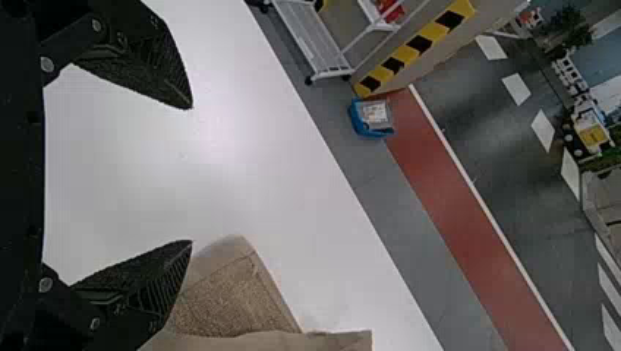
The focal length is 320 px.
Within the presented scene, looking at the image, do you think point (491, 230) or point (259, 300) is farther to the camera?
point (491, 230)

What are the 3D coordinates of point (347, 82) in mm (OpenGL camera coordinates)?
(246, 608, -2099)

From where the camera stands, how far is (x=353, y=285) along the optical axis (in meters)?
0.33

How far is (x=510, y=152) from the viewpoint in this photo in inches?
154.98

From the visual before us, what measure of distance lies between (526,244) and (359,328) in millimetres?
3346

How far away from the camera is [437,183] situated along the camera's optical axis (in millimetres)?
2314

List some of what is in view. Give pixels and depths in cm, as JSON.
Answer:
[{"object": "towel", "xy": [235, 300], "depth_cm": 24.8}]

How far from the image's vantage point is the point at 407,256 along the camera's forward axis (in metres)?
1.72

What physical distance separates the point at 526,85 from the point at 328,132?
7306 mm

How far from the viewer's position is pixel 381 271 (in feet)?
1.18

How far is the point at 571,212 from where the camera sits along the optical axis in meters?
4.65

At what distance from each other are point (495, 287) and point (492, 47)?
577.0 centimetres

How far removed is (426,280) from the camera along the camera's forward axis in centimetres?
174.0

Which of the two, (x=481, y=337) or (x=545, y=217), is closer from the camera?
(x=481, y=337)

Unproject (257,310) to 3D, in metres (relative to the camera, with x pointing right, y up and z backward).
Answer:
(-0.043, -0.110, -0.254)

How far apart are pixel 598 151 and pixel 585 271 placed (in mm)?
4304

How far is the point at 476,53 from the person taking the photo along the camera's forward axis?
16.791 ft

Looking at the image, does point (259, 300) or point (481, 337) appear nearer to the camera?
point (259, 300)
